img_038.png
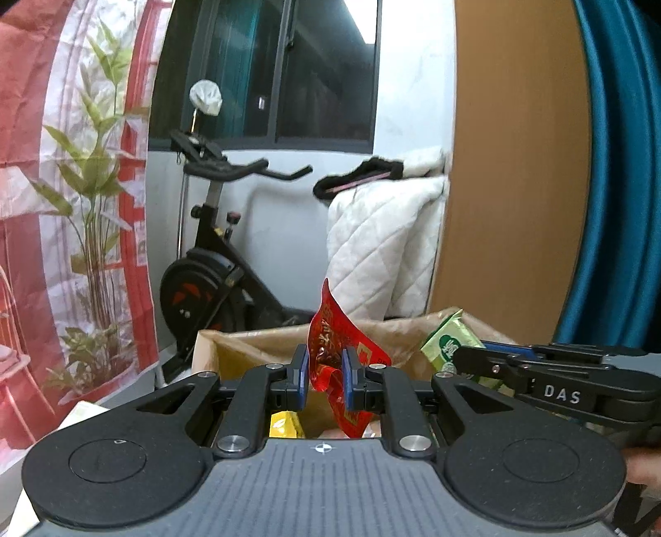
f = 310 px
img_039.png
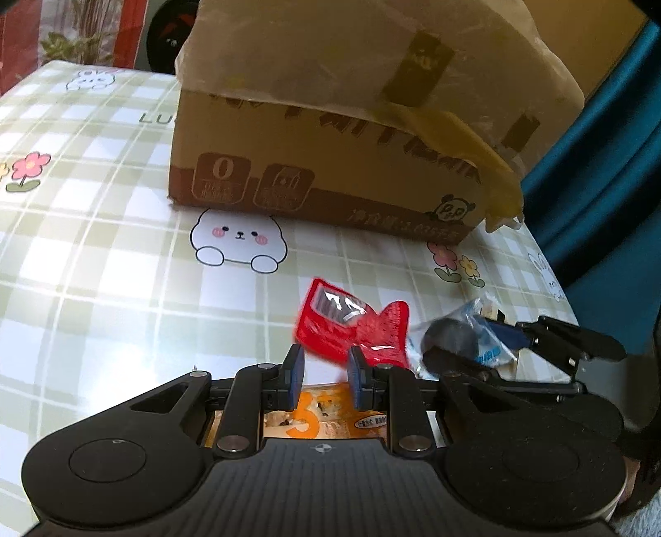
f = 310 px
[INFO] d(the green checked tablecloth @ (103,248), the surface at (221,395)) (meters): 0.14
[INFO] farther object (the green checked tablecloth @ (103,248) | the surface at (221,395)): green checked tablecloth @ (103,248)
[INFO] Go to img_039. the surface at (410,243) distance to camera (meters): 0.29
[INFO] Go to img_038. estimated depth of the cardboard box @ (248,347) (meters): 0.28
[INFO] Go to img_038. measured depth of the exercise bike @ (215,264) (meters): 1.10
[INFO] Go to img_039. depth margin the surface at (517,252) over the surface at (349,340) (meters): 0.23
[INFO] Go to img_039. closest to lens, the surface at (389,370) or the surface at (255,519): surface at (255,519)
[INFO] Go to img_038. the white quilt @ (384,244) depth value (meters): 0.72
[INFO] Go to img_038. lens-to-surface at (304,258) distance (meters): 1.29
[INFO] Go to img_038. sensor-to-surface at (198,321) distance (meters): 1.18
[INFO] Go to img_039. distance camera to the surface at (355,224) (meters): 0.26
